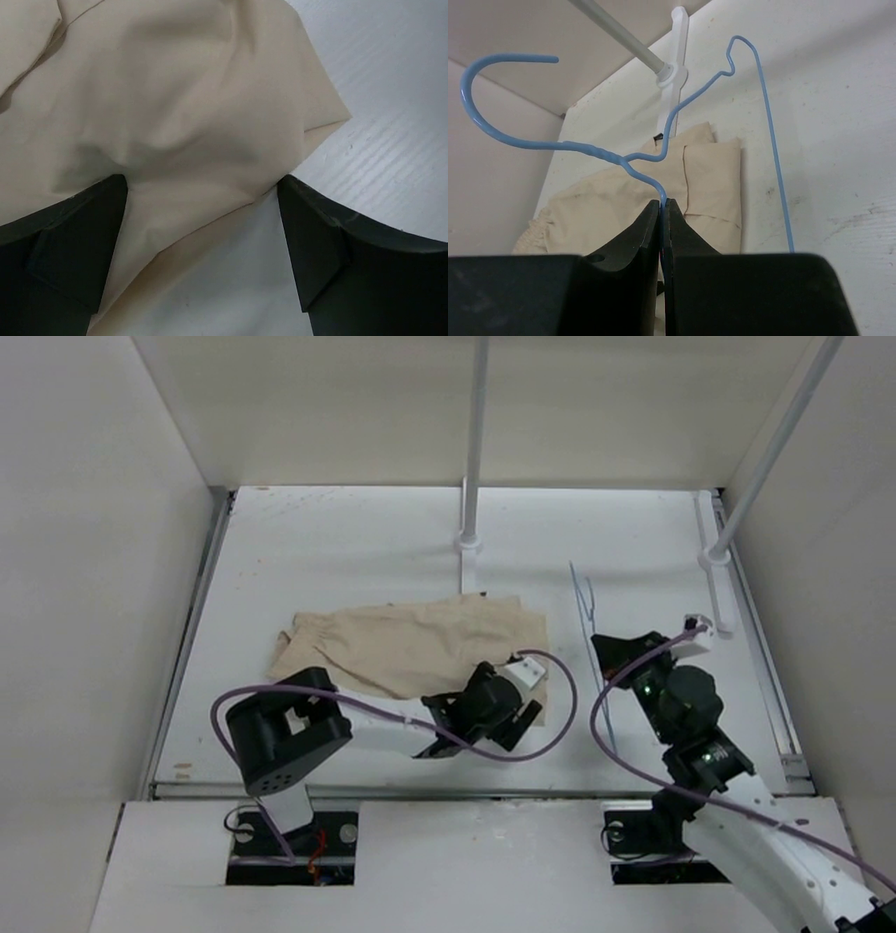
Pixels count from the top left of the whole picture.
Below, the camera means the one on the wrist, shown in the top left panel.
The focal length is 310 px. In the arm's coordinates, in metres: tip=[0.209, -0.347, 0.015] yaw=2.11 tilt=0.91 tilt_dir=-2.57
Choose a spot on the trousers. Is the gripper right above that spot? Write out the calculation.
Trousers: at (184, 95)
Spot straight below the gripper: (205, 182)
Gap right in the picture ≈ -0.007 m
Gap up in the picture ≈ 0.038 m
Picture right, in the arm's axes = (cos(yaw), sin(yaw)) = (cos(2.11), sin(2.11)) = (-0.513, 0.858)
Picture up, in the arm's axes = (-sin(yaw), cos(yaw)) = (-0.858, -0.513)
Move = gap right × picture right + gap up × picture up = -0.007 × (-0.513, 0.858) + 0.038 × (-0.858, -0.513) = (-0.029, -0.026) m
Goal = tip + move = (0.209, -0.347) + (-0.029, -0.026) = (0.180, -0.373) m
Distance to move = √((-0.029)² + (-0.026)²) = 0.039 m
Lined up (within 0.02 m)? 0.039 ≥ 0.02, so no
